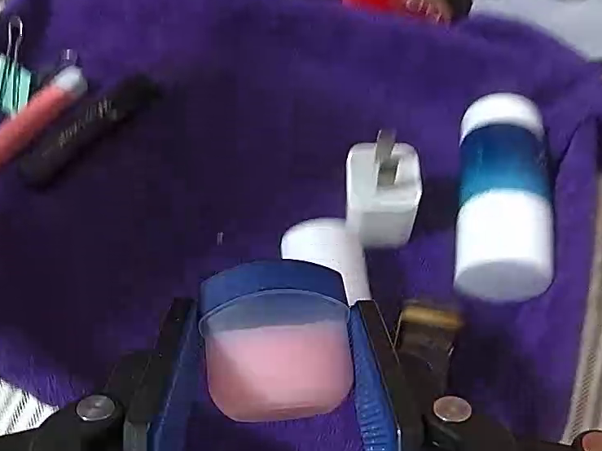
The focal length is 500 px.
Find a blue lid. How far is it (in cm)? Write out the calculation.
Position in the image: (256, 278)
Edges: (201, 290), (341, 279)
Apparent size = √((341 − 201)² + (290 − 279)²) = 140 px
Actual size ≈ 3.3 cm
Distance = focal length × actual size ÷ apparent size = 500 × 3.3 ÷ 140 = 11.8 cm
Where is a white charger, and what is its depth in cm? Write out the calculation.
Position in the image: (383, 174)
Edges: (384, 131), (384, 247)
Apparent size = 247 − 131 = 116 px
Actual size ≈ 4.3 cm
Distance = focal length × actual size ÷ apparent size = 500 × 4.3 ÷ 116 = 18.5 cm
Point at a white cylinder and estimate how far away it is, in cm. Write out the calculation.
Position in the image: (324, 241)
Edges: (295, 226), (367, 276)
Apparent size = √((367 − 295)² + (276 − 226)²) = 88 px
Actual size ≈ 3.0 cm
Distance = focal length × actual size ÷ apparent size = 500 × 3.0 ÷ 88 = 17.0 cm
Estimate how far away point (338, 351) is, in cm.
10.7
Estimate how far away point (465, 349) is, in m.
0.163
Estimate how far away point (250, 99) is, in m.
0.242
